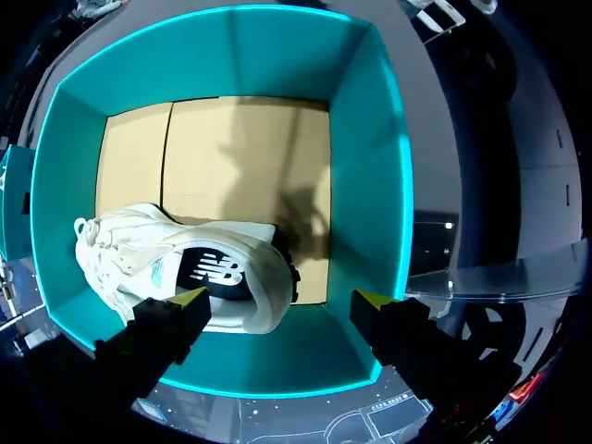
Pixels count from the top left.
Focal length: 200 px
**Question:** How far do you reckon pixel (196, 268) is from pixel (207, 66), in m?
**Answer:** 0.21

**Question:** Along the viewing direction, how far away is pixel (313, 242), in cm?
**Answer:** 23

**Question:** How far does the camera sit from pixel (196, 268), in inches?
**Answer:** 7

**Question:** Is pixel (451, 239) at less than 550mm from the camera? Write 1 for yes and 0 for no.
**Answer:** 1

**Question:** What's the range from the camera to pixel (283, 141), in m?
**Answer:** 0.22

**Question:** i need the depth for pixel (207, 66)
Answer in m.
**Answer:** 0.14

